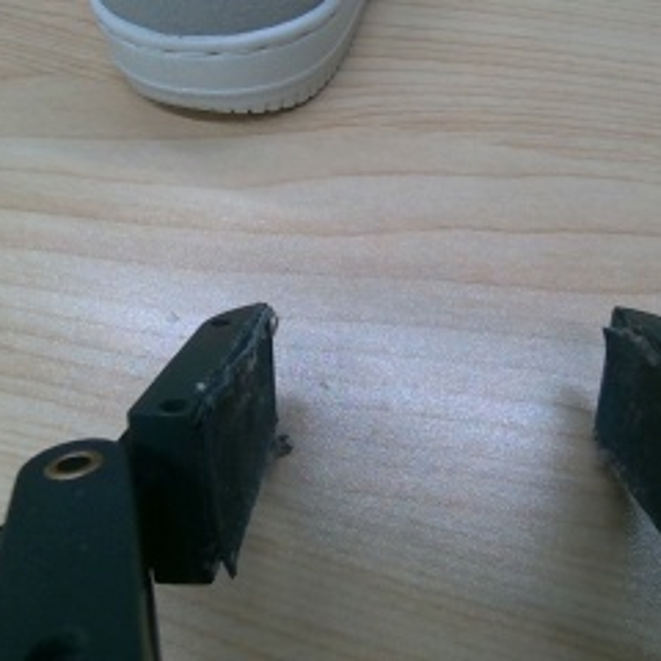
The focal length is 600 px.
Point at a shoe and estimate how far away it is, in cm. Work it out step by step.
Pixel: (221, 56)
Edges: (114, 56), (342, 56)
Size in pixels = 342 - 114 = 228 px
Actual size: about 5.1 cm
Distance = focal length * actual size / size in pixels = 600 * 5.1 / 228 = 13.4 cm
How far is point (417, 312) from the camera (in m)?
0.12
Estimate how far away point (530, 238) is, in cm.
12.8
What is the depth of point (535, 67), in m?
0.15
